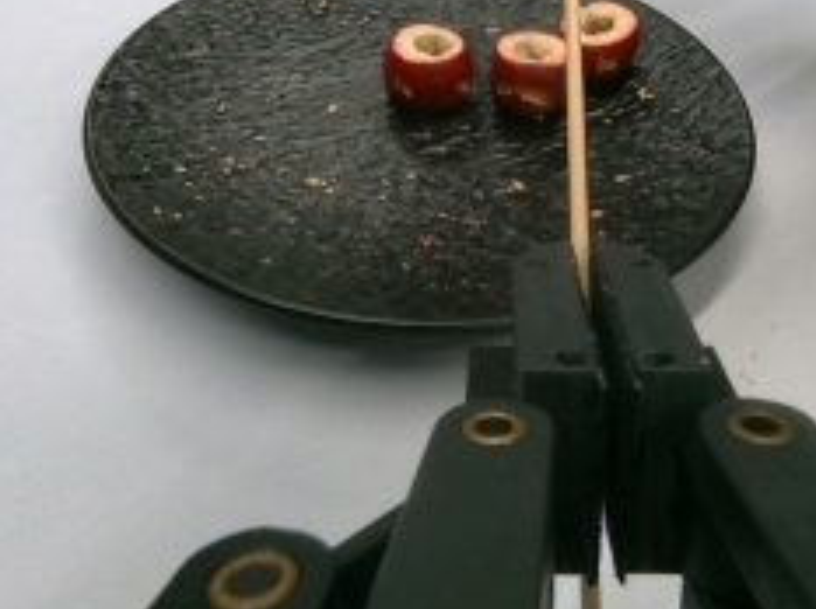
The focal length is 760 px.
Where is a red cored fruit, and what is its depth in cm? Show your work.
Pixel: (429, 57)
Edge pixels: (386, 68), (471, 68)
Size in pixels = 471 - 386 = 85 px
Actual size ≈ 2.8 cm
Distance from the camera = focal length · actual size / size in pixels = 760 · 2.8 / 85 = 25.0 cm
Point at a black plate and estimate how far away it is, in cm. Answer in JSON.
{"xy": [351, 211], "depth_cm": 22.1}
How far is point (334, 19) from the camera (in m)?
0.293
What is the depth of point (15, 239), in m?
0.217
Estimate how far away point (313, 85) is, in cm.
26.3
